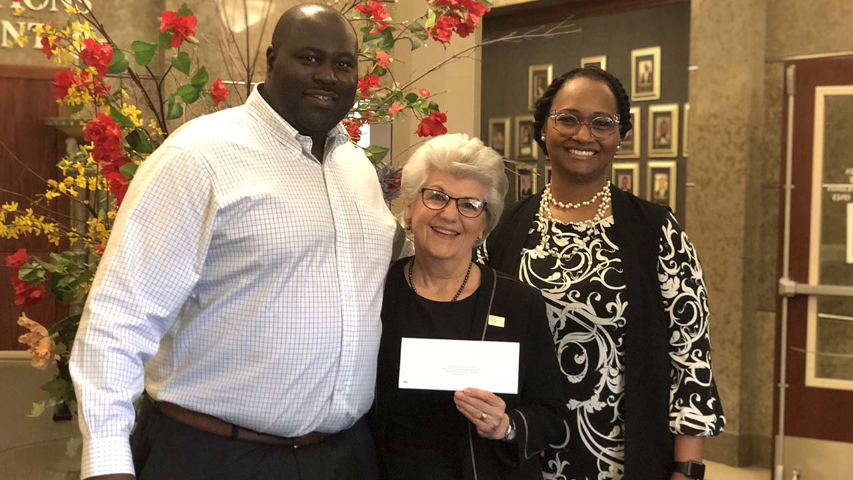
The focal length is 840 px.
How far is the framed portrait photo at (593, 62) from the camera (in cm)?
639.8
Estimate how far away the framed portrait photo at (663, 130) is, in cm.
610.5
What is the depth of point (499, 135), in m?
7.074
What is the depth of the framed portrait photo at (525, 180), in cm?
660.2
